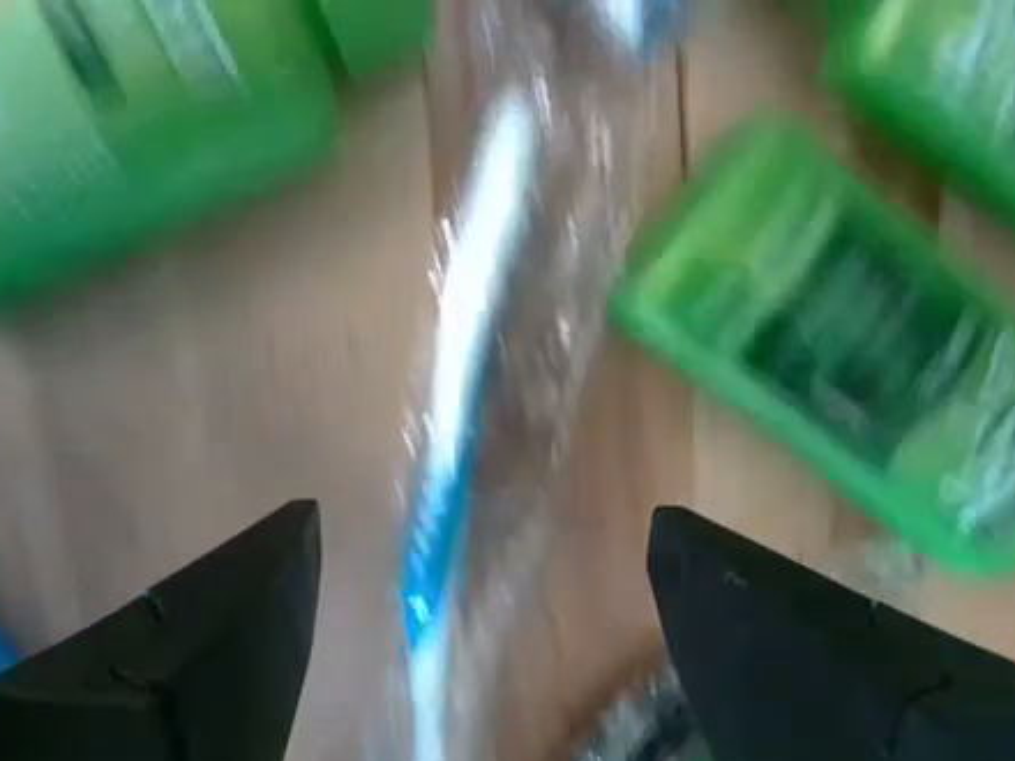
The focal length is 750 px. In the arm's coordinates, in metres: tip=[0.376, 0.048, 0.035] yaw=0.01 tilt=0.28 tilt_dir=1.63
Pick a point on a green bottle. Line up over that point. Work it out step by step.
Green bottle: pixel (794, 291)
Spot straight below the gripper: (485, 516)
Offset right in the picture ≈ 0.041 m
Offset up in the picture ≈ 0.038 m
Picture right, in the arm's axes = (cos(yaw), sin(yaw)) = (cos(0.01), sin(0.01)) = (1.000, 0.010)
Picture up, in the arm's axes = (-sin(yaw), cos(yaw)) = (-0.010, 1.000)
Move = offset right × picture right + offset up × picture up = 0.041 × (1.000, 0.010) + 0.038 × (-0.010, 1.000) = (0.041, 0.038) m
New position = tip + move = (0.376, 0.048) + (0.041, 0.038) = (0.417, 0.086) m
Length of the move = √(0.041² + 0.038²) = 0.056 m
Lined up already (within 0.02 m)? 0.056 ≥ 0.02, so no
